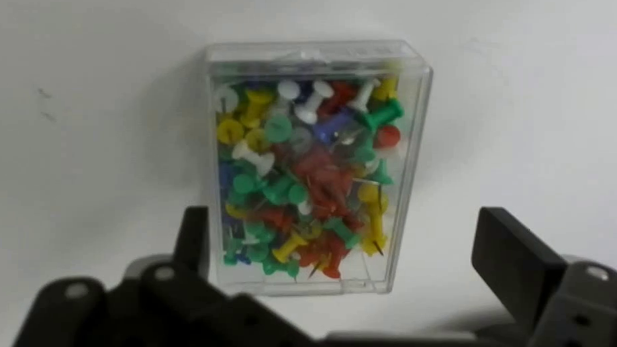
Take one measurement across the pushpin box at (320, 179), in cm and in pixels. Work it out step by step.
Actual span ~ 9.4 cm
Opposite edges: (318, 42), (323, 293)
Span in pixels = sqrt((323 - 318)**2 + (293 - 42)**2) = 251 px
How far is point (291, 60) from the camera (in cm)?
15.1
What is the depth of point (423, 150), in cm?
18.7
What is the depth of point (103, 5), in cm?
15.5
